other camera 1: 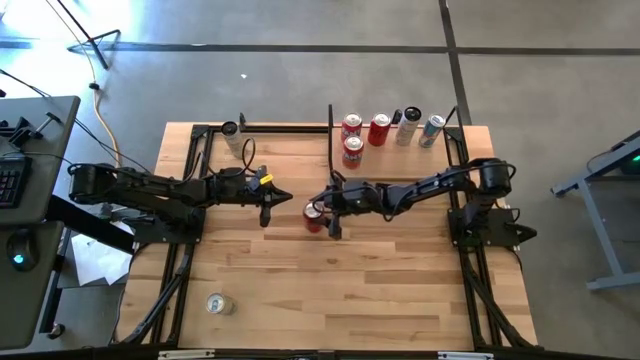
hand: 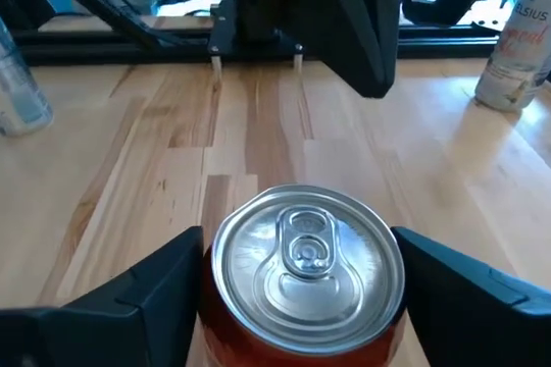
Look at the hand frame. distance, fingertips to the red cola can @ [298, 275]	2 cm
